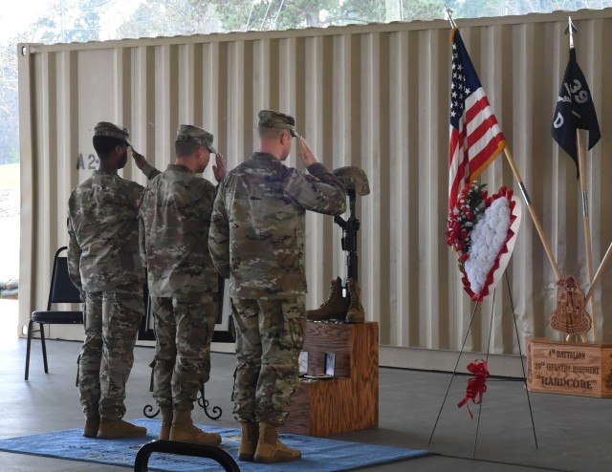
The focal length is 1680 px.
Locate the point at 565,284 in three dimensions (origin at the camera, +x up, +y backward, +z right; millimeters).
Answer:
(-341, -11850, 1836)

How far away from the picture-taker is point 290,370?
7936 millimetres

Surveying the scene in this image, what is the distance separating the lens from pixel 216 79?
49.4ft

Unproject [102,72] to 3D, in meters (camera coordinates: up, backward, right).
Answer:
(1.58, -16.13, -1.96)

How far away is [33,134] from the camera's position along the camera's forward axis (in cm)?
1672

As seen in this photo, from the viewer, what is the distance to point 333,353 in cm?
962

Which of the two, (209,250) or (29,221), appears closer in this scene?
(209,250)

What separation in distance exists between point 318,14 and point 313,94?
5.23 ft

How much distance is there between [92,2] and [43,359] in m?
7.66

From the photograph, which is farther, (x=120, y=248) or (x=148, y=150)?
(x=148, y=150)

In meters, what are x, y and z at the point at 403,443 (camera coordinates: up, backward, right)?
(-1.11, -8.92, 0.52)

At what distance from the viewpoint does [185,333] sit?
27.6ft

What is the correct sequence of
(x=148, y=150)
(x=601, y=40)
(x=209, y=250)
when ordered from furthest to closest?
(x=148, y=150), (x=601, y=40), (x=209, y=250)

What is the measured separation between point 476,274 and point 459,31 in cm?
452

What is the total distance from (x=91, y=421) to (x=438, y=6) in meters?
7.03

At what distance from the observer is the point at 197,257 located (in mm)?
8494

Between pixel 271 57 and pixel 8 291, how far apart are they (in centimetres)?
1324

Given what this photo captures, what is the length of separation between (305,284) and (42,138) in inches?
352

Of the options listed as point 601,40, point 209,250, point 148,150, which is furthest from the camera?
point 148,150

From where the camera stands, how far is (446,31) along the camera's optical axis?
13331 millimetres

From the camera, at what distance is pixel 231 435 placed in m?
9.22

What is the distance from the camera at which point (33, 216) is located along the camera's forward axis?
1665 cm

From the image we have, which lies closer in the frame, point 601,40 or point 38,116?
point 601,40
